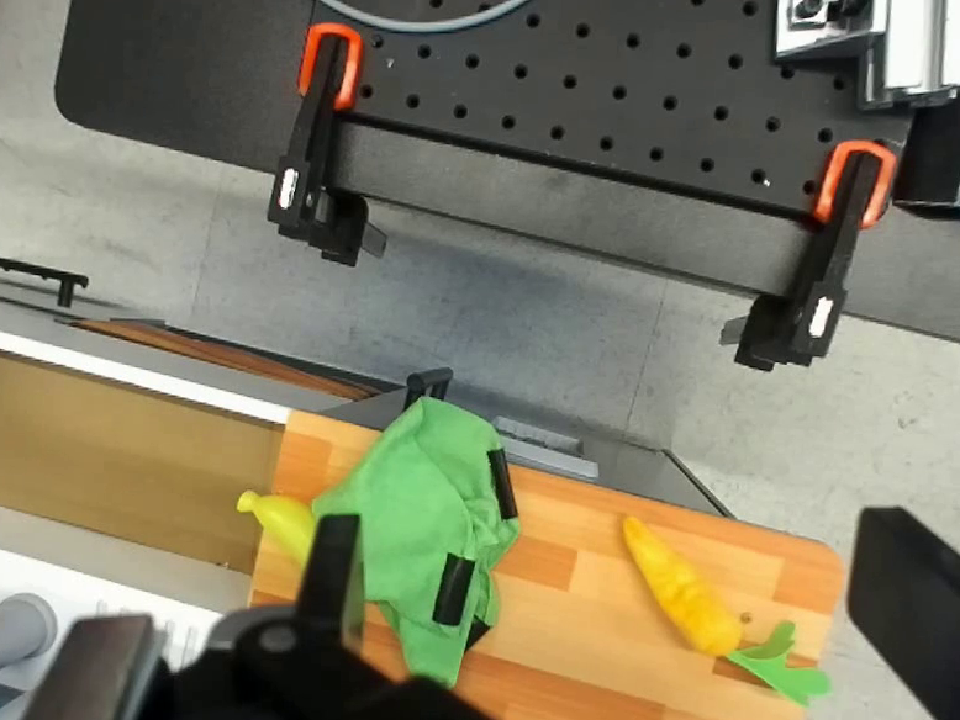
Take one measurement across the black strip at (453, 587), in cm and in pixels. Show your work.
True size ~ 4.5 cm
Opposite edges: (445, 624), (460, 558)
Apparent size = sqrt((460 - 445)**2 + (624 - 558)**2) = 68 px
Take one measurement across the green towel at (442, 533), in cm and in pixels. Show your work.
True size ~ 14.6 cm
Opposite edges: (382, 435), (495, 620)
Apparent size = sqrt((495 - 382)**2 + (620 - 435)**2) = 217 px
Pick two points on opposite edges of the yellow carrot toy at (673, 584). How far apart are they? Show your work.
True size ~ 10.3 cm
Opposite edges: (623, 527), (732, 651)
Apparent size = sqrt((732 - 623)**2 + (651 - 527)**2) = 165 px
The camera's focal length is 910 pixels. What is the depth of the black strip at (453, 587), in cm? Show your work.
Depth = focal length * true size / apparent size = 910 * 4.5 / 68 = 60.2 cm
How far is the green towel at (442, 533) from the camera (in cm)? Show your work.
Depth = focal length * true size / apparent size = 910 * 14.6 / 217 = 61.2 cm
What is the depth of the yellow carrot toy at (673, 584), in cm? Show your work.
Depth = focal length * true size / apparent size = 910 * 10.3 / 165 = 56.8 cm
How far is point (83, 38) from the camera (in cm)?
52.1
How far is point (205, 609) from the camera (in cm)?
68.2
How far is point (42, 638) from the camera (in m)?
0.691
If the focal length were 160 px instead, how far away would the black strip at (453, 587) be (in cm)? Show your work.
Depth = focal length * true size / apparent size = 160 * 4.5 / 68 = 10.6 cm
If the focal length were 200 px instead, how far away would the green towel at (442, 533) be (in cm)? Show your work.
Depth = focal length * true size / apparent size = 200 * 14.6 / 217 = 13.5 cm
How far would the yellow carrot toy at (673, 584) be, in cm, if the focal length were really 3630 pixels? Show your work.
Depth = focal length * true size / apparent size = 3630 * 10.3 / 165 = 226.6 cm
